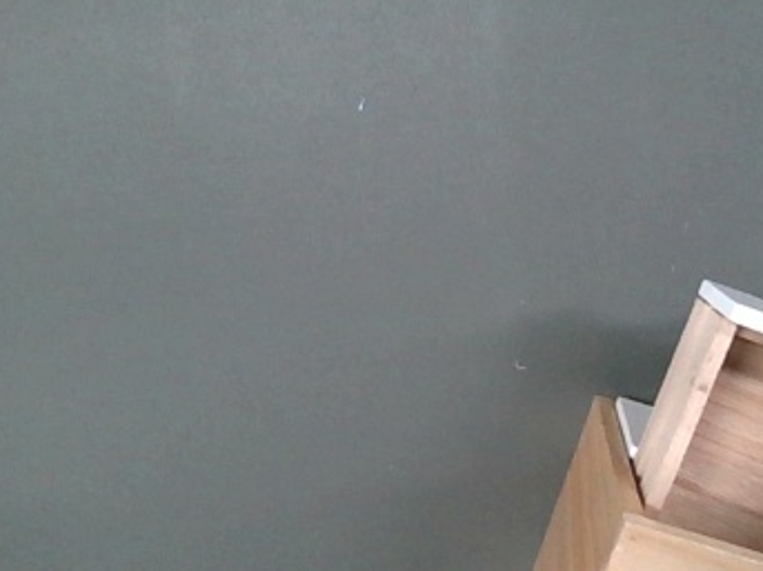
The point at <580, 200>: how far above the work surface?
0.0 centimeters
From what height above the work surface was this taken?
58.3 centimeters
